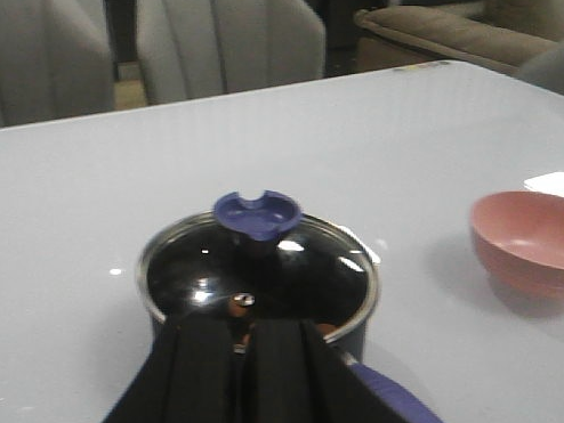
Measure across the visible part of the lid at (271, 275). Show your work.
Real span ≈ 16.8 cm
Edges: (141, 258), (377, 289)
Span in pixels = √((377 - 141)² + (289 - 258)²) = 238 px
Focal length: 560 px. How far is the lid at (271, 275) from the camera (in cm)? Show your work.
Depth = focal length × real span / span in pixels = 560 × 16.8 / 238 = 39.5 cm
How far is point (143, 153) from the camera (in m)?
0.770
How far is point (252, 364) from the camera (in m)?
0.099
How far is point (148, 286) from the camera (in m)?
0.383
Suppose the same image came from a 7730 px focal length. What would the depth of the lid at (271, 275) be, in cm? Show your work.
Depth = focal length × real span / span in pixels = 7730 × 16.8 / 238 = 545.6 cm
